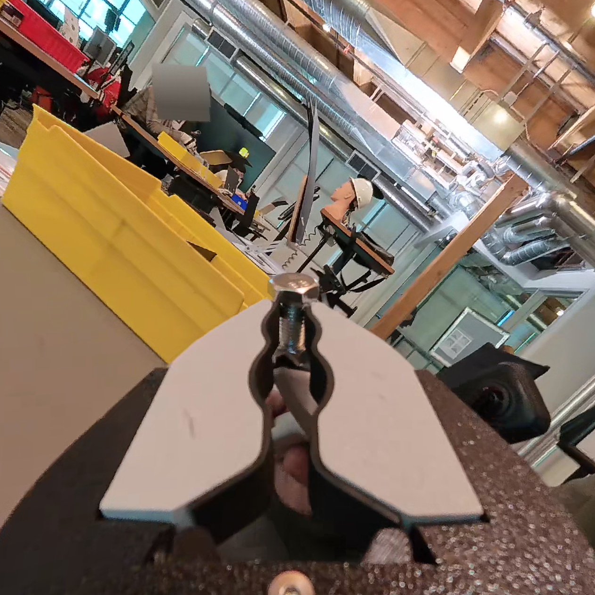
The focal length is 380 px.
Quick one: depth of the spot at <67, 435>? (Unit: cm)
20.6cm or so.
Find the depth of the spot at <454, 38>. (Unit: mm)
3941mm, roughly.
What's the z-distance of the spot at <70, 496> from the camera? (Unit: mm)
About 61mm.
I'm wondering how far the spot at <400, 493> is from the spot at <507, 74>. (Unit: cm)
I get 474.9cm.
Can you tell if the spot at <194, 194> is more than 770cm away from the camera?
Nope
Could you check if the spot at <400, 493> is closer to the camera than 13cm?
Yep
